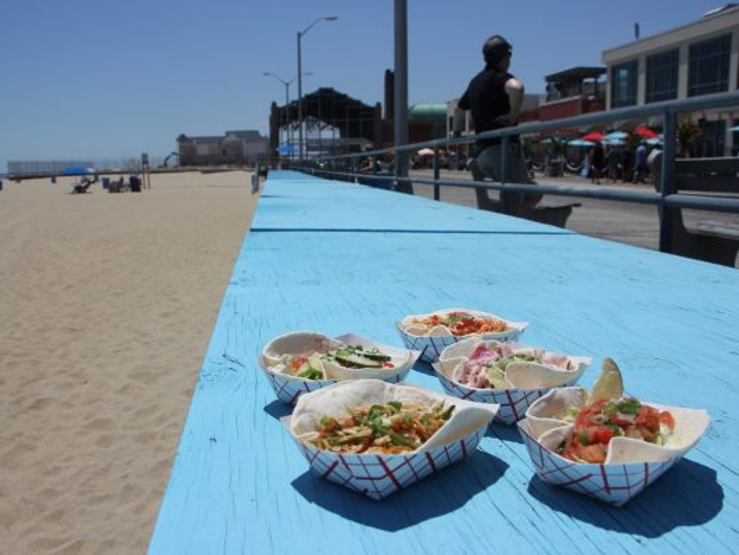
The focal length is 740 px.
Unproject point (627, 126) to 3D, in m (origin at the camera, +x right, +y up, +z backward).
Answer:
(13.86, 8.09, -39.85)

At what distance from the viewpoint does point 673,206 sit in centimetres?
396

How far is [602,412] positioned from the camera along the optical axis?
1.21 metres

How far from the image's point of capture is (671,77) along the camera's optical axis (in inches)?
1644

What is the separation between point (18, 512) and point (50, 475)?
19.2 inches

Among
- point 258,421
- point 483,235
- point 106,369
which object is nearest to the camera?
point 258,421

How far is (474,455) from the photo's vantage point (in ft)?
4.26

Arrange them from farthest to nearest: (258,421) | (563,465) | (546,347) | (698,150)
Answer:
(698,150)
(546,347)
(258,421)
(563,465)

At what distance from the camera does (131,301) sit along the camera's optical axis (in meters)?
9.35

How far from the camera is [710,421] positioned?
4.47 ft

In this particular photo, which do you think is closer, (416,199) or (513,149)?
(513,149)

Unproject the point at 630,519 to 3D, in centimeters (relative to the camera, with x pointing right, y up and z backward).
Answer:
(38, -36, -109)

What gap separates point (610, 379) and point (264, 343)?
0.98 metres

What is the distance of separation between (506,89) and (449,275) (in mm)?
4175

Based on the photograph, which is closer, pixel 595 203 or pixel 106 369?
pixel 106 369

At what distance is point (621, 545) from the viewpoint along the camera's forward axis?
103 centimetres

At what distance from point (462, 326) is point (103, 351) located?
5724 millimetres

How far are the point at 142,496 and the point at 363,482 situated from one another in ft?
10.0

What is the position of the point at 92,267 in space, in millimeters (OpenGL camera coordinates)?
(-4809, 180, -12665)

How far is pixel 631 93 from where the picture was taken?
149 ft

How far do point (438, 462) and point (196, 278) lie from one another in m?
10.3

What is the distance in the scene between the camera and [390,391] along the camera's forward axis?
4.52 ft

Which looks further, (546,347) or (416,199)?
(416,199)
